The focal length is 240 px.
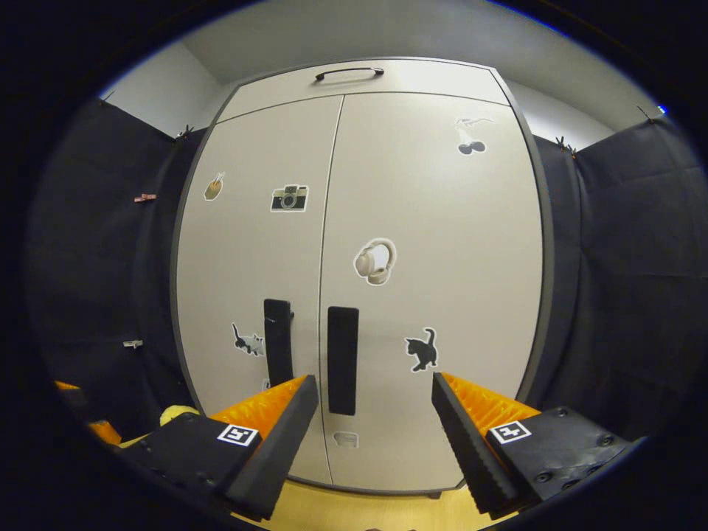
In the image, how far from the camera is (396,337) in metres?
0.241

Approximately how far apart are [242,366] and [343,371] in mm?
166

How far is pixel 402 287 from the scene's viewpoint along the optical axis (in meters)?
0.241

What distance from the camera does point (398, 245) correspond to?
0.243 meters

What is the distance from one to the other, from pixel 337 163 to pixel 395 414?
1.178 ft

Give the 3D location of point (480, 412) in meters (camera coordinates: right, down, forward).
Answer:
(0.059, 0.080, 0.080)

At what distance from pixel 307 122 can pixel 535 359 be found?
462 millimetres

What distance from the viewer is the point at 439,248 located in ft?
0.770

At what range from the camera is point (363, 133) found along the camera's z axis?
0.255m

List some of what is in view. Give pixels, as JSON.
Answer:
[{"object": "yellow plush toy", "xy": [175, 412]}]

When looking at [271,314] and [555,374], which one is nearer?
[271,314]

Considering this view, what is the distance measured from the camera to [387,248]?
0.246m

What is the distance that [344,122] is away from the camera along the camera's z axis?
0.261 m

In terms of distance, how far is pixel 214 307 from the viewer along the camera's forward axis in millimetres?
292

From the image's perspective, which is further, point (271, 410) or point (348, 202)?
point (348, 202)

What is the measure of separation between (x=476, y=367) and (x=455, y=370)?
0.026 metres

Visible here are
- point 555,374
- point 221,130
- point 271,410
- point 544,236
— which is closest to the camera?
point 271,410

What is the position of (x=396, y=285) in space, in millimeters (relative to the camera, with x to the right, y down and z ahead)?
(44, 24, 243)
